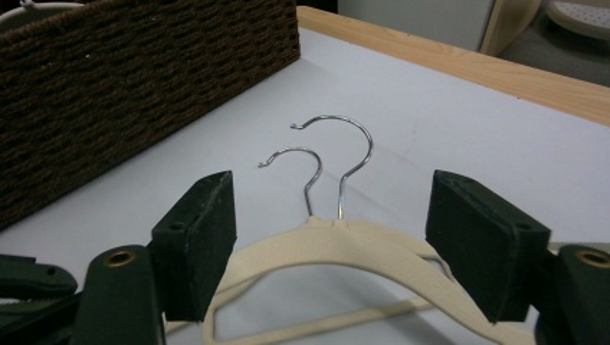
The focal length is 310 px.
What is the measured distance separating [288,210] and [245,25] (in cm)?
19.2

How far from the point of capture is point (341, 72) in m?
0.35

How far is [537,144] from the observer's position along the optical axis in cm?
24.6

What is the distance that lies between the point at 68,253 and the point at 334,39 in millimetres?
360

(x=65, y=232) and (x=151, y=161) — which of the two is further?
(x=151, y=161)

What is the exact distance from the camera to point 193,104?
1.000 feet

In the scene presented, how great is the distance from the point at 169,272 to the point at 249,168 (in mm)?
195

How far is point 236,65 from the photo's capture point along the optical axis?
0.32 metres

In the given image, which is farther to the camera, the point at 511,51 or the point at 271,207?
the point at 511,51

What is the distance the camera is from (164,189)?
26.1 cm

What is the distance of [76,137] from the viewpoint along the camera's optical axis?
0.25 m

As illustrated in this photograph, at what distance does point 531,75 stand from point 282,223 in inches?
12.56

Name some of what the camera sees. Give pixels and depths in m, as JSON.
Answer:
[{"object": "cream shoulders", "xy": [338, 245], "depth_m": 0.197}]

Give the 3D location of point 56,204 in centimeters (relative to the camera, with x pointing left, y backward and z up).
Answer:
(20.9, -26.1, -2.8)

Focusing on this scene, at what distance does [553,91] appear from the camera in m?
0.32

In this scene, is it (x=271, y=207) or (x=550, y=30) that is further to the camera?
(x=550, y=30)

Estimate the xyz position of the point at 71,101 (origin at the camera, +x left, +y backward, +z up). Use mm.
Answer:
(177, -235, 54)

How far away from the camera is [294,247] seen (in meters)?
0.20
